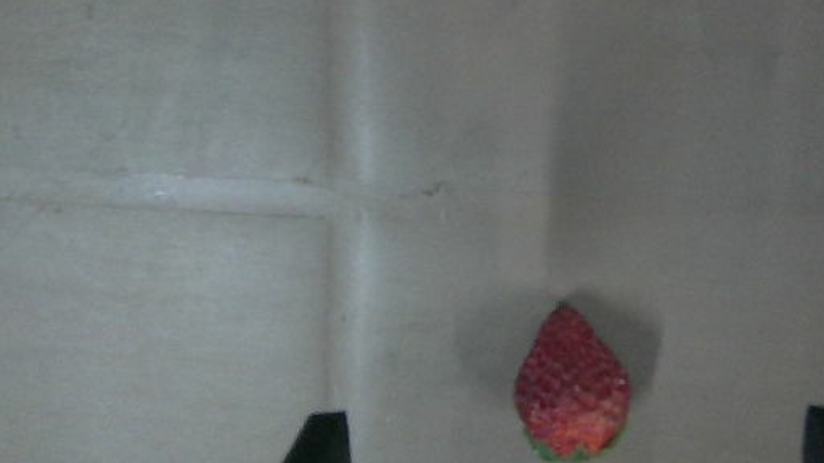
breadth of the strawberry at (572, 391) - 0.03 m
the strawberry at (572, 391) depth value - 0.19 m
